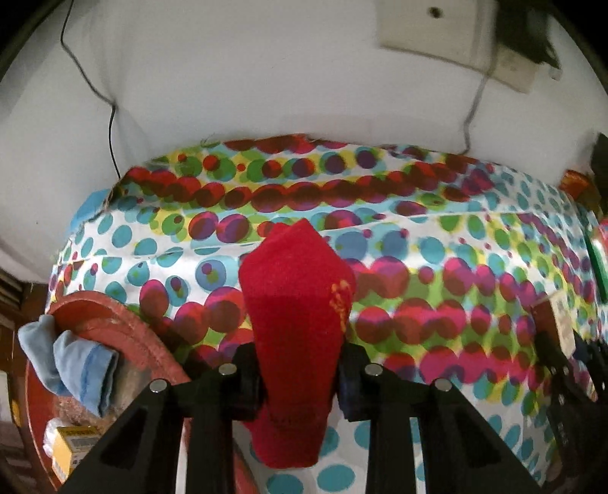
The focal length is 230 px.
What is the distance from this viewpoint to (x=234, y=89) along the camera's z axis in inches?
6.09

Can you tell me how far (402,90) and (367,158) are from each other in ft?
0.254

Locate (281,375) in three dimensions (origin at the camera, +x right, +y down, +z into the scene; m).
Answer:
(-0.007, 0.041, 0.077)

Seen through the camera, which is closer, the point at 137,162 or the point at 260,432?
the point at 260,432

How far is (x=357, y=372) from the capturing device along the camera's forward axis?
7.6cm

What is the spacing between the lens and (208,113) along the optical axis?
0.571 ft

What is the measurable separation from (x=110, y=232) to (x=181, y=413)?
205mm

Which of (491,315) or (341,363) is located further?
(491,315)

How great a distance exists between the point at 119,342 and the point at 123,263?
71 mm

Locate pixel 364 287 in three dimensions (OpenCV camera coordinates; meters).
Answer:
(0.045, 0.018, 0.156)

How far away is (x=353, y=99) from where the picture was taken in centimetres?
16.5

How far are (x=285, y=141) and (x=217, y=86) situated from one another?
8.6 centimetres

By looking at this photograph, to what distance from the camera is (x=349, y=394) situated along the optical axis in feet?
0.224

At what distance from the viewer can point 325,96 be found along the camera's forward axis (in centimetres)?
16.4

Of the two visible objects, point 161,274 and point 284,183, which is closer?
point 161,274

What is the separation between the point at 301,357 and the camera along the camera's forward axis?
0.077 meters

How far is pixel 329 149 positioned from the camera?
0.202 metres
